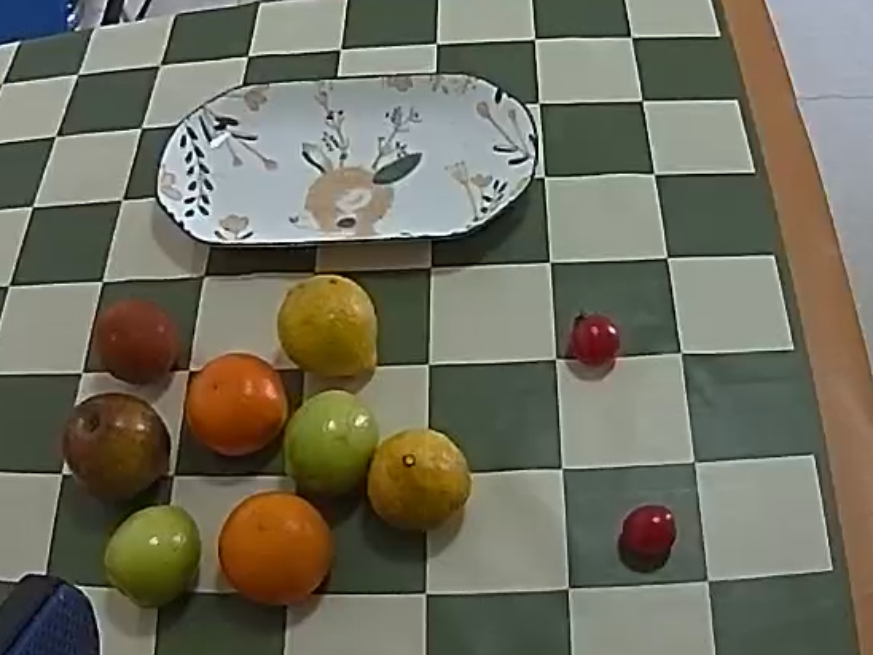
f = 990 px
**Compare the oval floral ceramic plate with the green apple at (153,553): which one is closer to the camera?**
green apple

**Figure out the length of the oval floral ceramic plate. (in centimetres)**
27.7

**Using depth, how far is the oval floral ceramic plate at (356,158) from the green apple at (153,553)? (in centimetres)**
32.6

